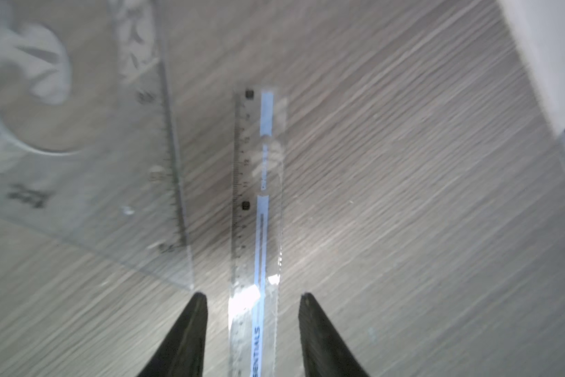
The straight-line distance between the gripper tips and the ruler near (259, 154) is 6.0 cm.
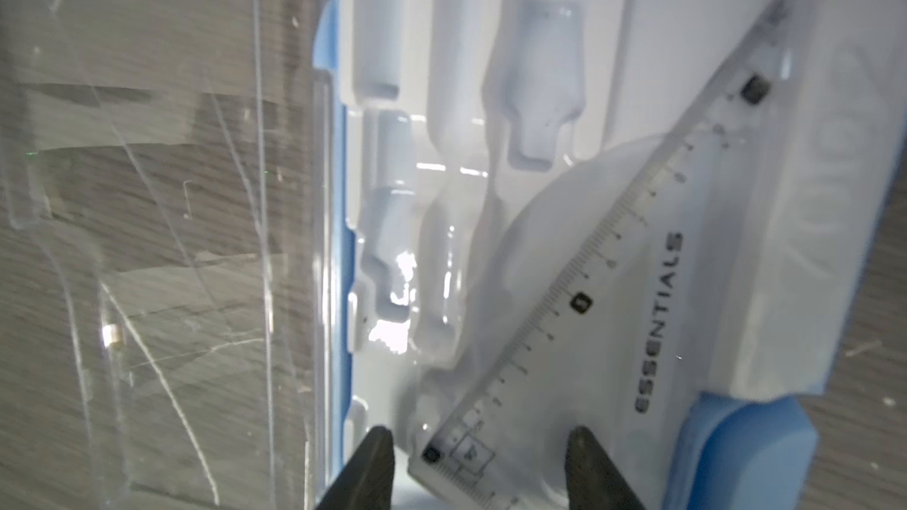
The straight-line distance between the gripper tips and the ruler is 0.6 cm.
